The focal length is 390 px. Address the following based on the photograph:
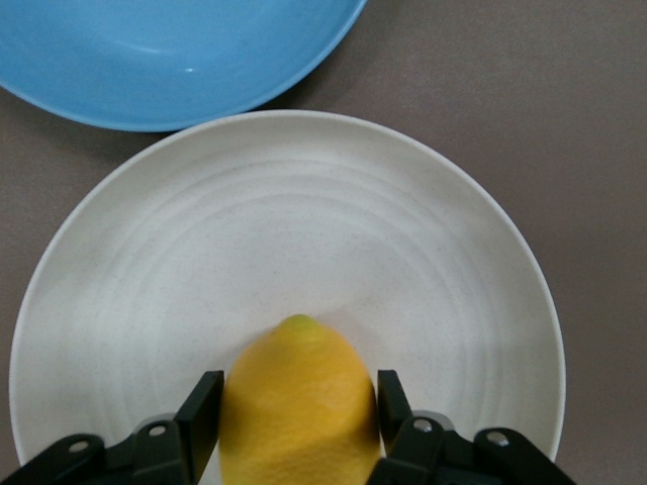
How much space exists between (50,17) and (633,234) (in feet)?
0.918

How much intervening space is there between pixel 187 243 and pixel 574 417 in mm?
205

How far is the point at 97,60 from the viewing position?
0.162 metres

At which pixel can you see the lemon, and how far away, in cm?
(298,404), 12.4 cm

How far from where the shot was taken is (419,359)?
174mm

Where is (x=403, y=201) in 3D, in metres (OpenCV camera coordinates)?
(0.033, -0.018, 0.164)

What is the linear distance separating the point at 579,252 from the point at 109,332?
220mm

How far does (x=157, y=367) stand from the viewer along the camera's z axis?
175 mm

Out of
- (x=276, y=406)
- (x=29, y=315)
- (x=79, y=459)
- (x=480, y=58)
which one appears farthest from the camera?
(x=480, y=58)

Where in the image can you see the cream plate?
(304, 222)

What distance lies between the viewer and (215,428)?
0.145 meters

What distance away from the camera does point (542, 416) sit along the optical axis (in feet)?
0.531

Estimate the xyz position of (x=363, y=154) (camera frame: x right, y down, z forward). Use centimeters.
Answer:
(1.5, -3.7, 15.9)

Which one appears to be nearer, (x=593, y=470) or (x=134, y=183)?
(x=134, y=183)

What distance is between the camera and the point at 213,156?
0.154 metres

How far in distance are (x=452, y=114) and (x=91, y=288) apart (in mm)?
175

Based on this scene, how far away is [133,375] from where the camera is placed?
17.4 centimetres

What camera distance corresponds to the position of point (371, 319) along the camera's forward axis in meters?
0.175

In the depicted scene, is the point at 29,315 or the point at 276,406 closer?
the point at 276,406
